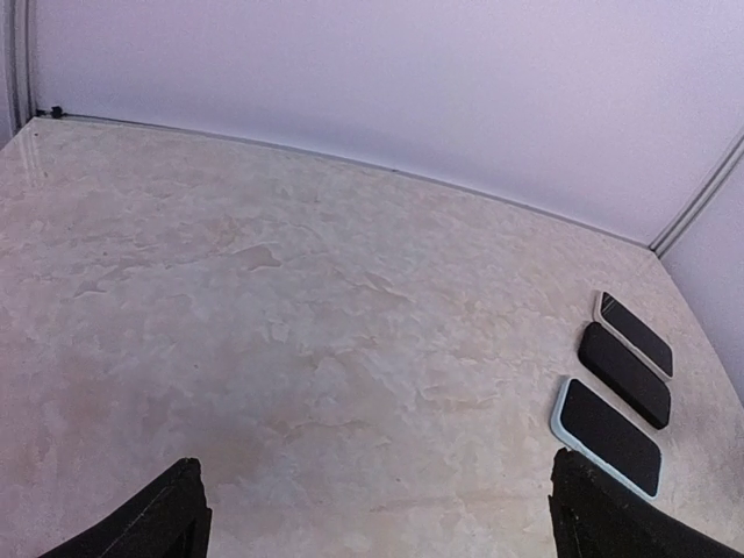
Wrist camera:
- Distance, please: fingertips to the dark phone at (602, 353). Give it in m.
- Approx. 0.412 m.
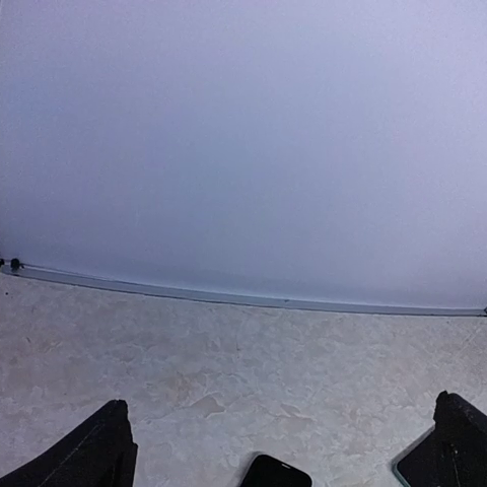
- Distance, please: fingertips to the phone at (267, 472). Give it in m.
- Approx. 0.336 m.
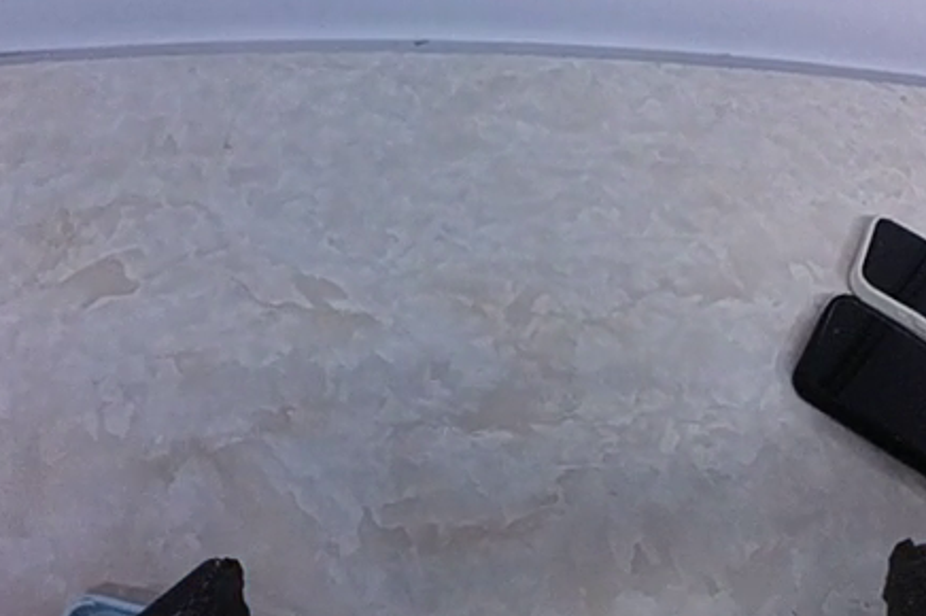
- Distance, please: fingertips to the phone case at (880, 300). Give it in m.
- Approx. 0.350 m.
